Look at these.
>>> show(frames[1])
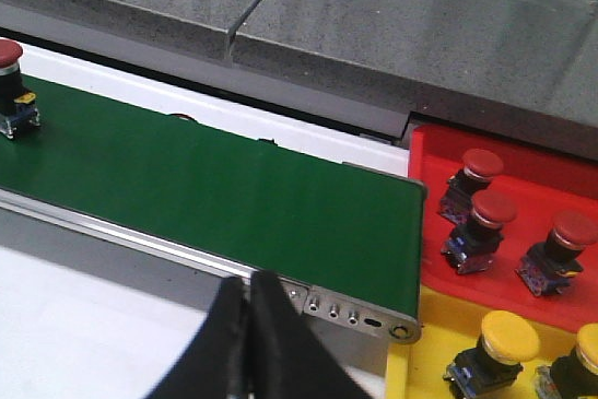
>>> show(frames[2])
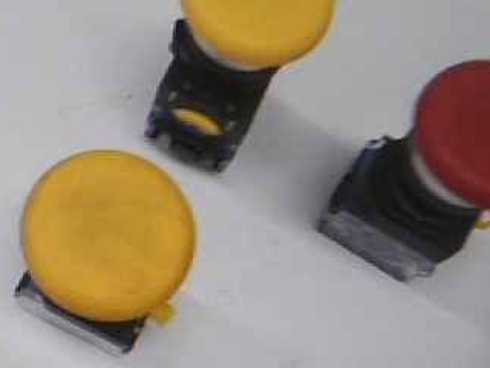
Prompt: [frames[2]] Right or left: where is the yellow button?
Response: left

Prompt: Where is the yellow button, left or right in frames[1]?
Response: right

